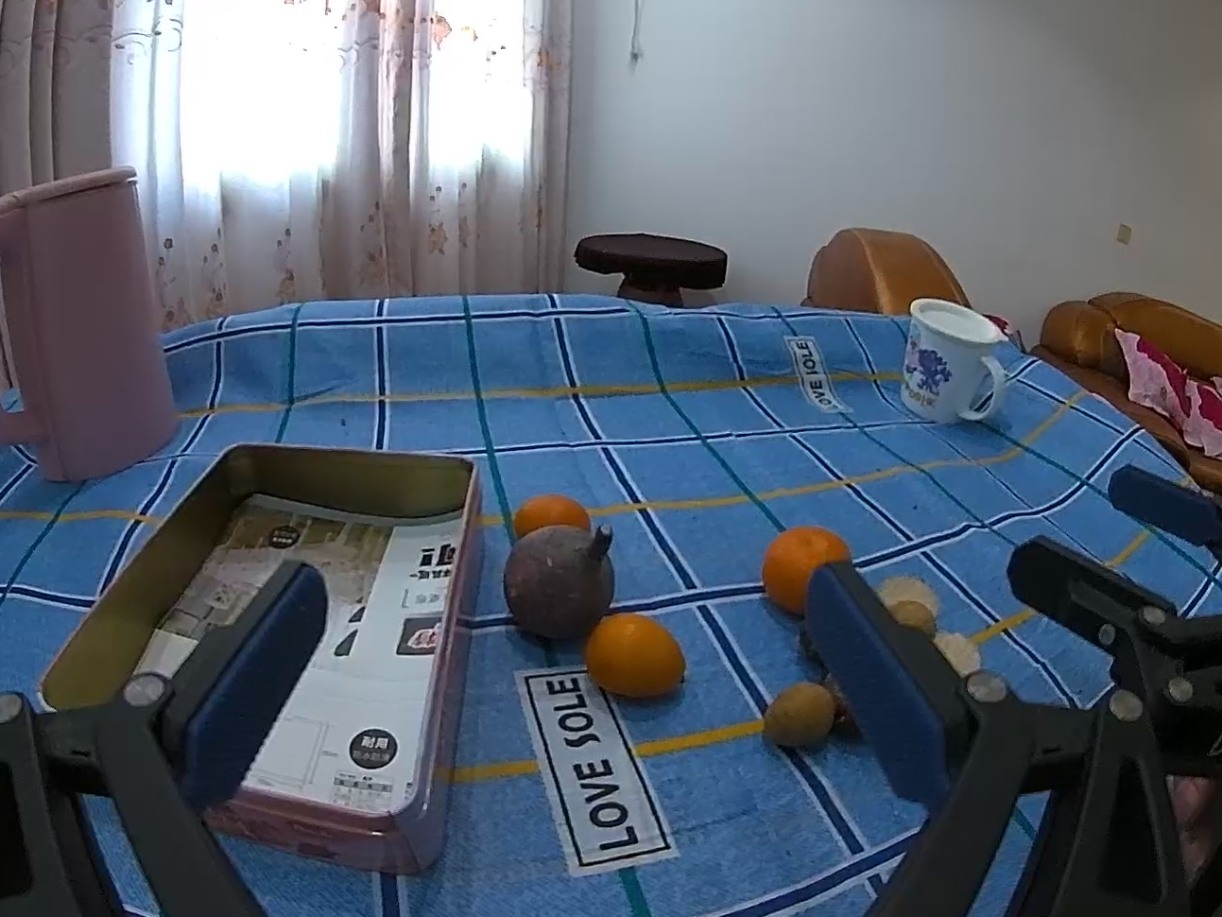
true width of the dark purple fruit at pixel (557, 579): 4.7 centimetres
farther one between the blue checked cloth at pixel (672, 422) and the dark purple fruit at pixel (557, 579): the blue checked cloth
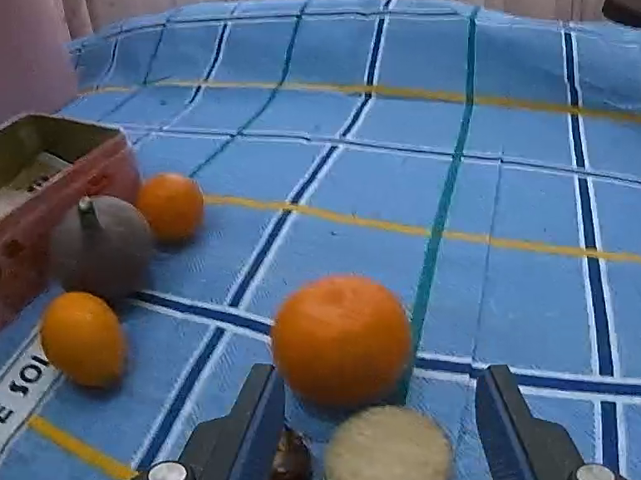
true width of the orange at pixel (340, 339): 4.7 centimetres
farther one between the orange at pixel (340, 339) and the pink jug at pixel (3, 42): the pink jug
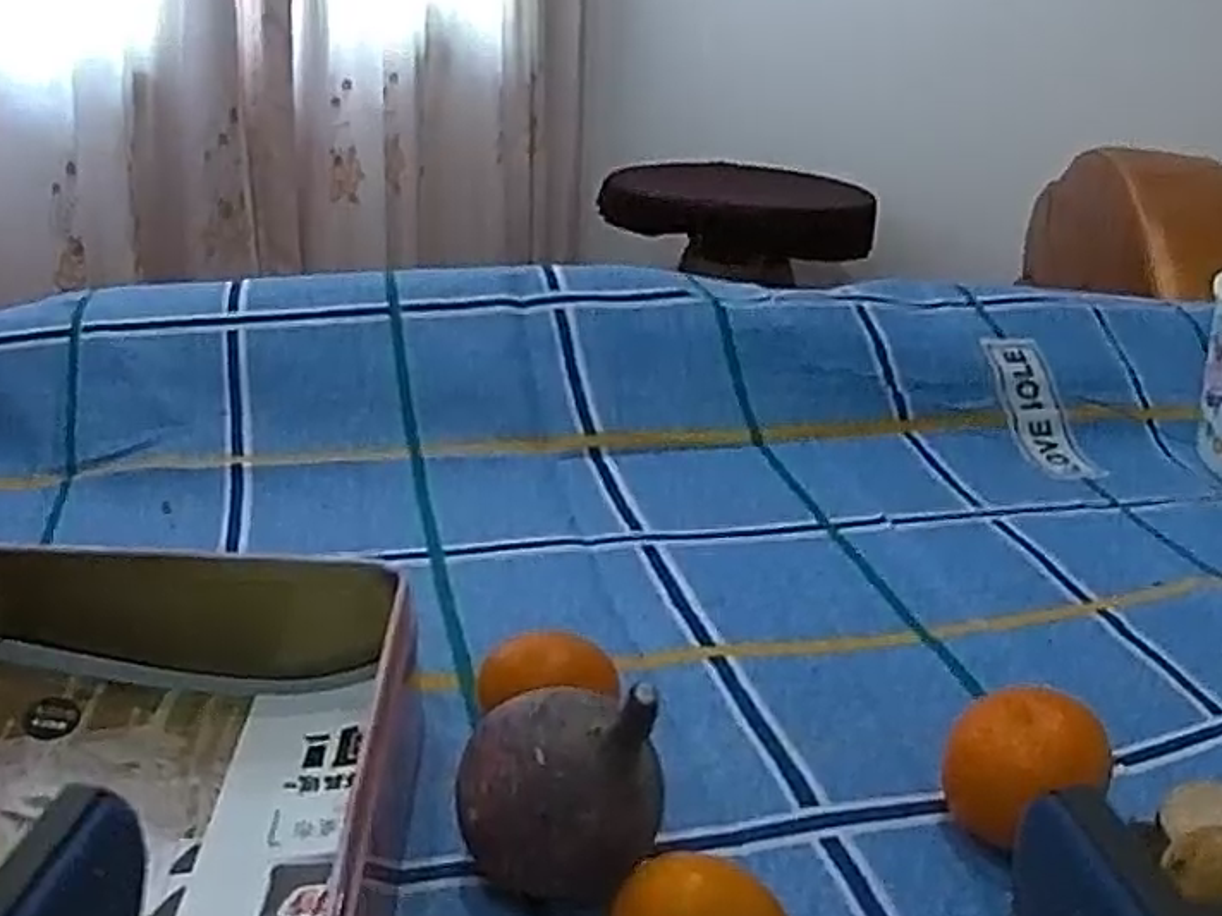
farther one between the blue checked cloth at pixel (791, 502) and the dark purple fruit at pixel (562, 774): the blue checked cloth
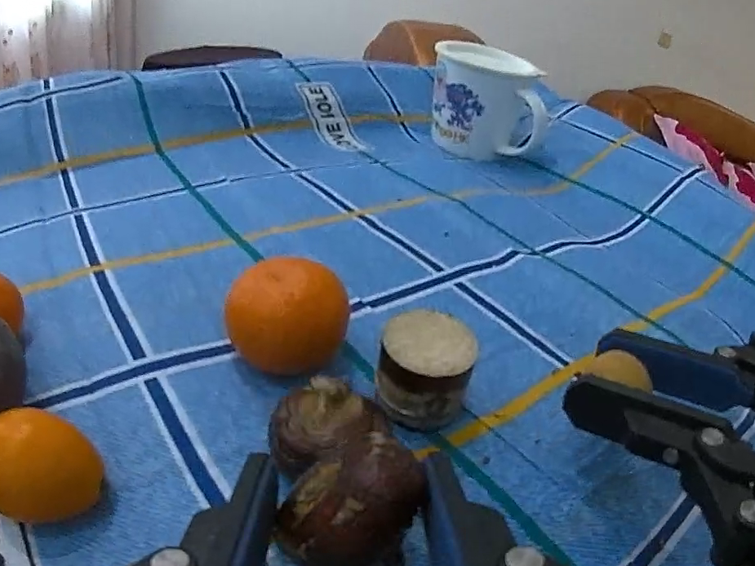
farther one between the small orange at pixel (286, 307) and the dark brown wrinkled fruit at pixel (345, 517): the small orange
